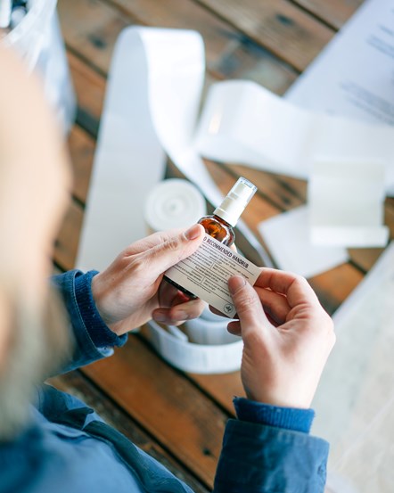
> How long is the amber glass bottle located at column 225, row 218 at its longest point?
12.0 cm
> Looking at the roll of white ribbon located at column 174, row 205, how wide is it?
7.2 cm
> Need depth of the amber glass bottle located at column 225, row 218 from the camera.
72.5 cm
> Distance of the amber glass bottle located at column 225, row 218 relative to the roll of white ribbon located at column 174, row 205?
20.5 cm
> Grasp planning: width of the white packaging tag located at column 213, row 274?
8.2 cm
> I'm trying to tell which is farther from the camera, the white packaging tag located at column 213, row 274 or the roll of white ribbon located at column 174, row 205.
the roll of white ribbon
